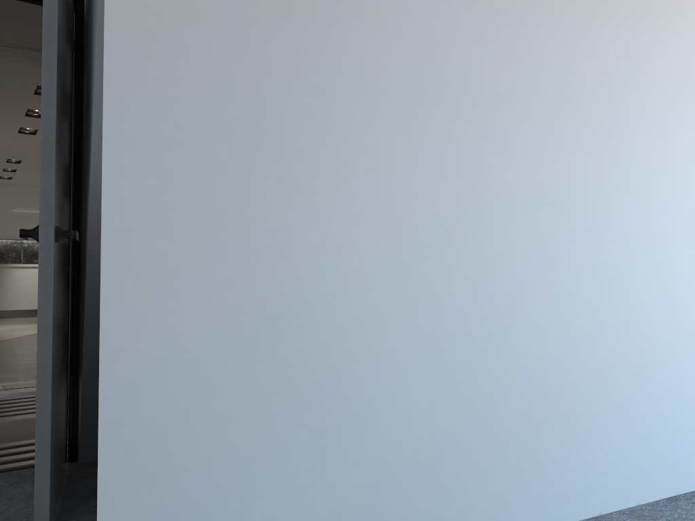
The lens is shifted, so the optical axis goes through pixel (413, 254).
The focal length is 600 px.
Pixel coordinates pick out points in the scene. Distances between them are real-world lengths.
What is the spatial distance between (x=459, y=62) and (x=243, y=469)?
131 centimetres

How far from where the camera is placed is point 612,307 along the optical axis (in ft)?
6.96

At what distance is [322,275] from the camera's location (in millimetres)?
1617

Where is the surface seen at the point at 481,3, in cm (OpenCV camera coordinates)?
(22, -79, 189)

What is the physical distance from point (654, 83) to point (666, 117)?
0.14 m

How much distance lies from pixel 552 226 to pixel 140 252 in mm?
1262

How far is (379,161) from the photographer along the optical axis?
1.71 meters

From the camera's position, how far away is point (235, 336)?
4.93ft

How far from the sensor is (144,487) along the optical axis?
4.58 feet

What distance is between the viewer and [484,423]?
6.08ft

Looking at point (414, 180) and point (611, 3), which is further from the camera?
point (611, 3)

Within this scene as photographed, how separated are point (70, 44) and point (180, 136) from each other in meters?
1.48

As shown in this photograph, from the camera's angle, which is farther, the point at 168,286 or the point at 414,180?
the point at 414,180

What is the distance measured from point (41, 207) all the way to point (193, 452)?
940 millimetres

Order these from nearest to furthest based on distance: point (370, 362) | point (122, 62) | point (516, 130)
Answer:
point (122, 62), point (370, 362), point (516, 130)

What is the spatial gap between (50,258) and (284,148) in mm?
862

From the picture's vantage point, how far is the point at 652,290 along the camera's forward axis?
2220 mm

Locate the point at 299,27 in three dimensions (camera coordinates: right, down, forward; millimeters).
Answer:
(-304, -610, 1604)

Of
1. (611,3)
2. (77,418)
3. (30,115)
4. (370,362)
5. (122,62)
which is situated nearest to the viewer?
(122,62)

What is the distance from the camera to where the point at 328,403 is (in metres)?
1.61

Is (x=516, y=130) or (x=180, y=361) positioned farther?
(x=516, y=130)

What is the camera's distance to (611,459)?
6.89 ft

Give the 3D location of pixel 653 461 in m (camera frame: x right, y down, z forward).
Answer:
(0.88, 0.76, 2.20)
